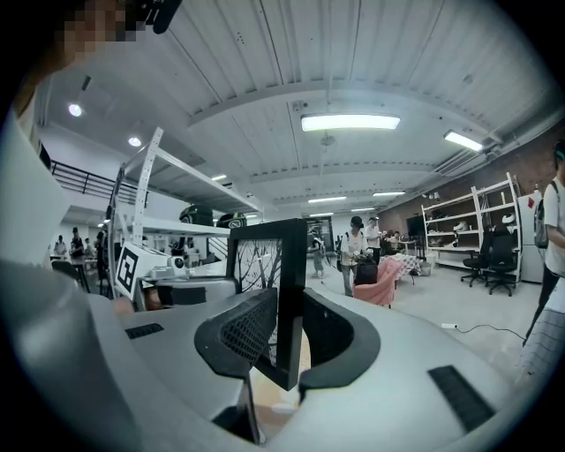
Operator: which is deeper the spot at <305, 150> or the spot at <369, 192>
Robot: the spot at <369, 192>
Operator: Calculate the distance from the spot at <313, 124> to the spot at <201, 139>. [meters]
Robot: 1.68 m
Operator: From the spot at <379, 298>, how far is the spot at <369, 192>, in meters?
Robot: 4.25 m
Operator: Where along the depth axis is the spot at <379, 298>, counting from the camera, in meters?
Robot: 1.45 m
